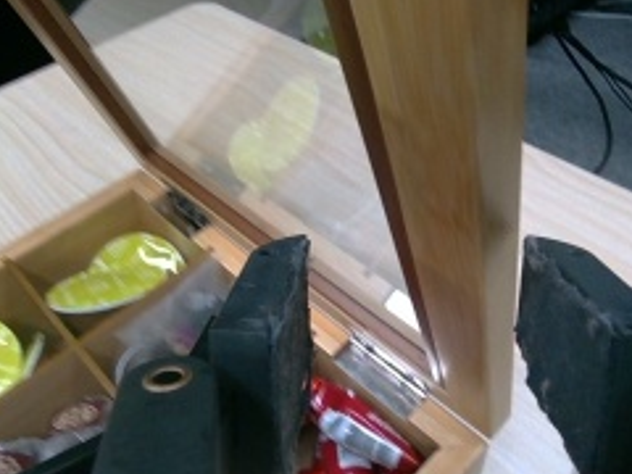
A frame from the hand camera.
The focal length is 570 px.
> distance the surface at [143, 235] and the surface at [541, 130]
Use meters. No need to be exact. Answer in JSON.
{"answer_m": 1.29}
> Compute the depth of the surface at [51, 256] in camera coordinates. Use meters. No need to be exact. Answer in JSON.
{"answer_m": 0.30}
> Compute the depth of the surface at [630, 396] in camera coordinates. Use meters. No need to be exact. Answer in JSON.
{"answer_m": 0.07}
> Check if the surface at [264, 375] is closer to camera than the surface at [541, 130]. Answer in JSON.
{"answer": true}
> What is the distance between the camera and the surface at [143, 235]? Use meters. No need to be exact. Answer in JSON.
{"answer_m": 0.31}
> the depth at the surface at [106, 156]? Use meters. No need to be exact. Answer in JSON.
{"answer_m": 0.46}
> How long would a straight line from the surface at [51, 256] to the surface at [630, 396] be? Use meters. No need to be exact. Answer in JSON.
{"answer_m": 0.28}
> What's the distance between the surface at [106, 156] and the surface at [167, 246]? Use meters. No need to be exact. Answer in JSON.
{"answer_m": 0.18}
